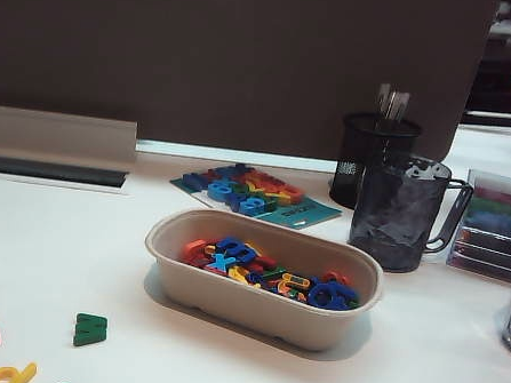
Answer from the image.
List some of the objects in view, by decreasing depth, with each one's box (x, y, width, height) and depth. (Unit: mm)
1. black mesh pen holder: [329, 113, 93, 96]; 603 mm
2. dark transparent mug: [349, 153, 124, 119]; 474 mm
3. green letter: [73, 313, 34, 33]; 383 mm
4. beige plastic tray: [145, 209, 238, 141]; 372 mm

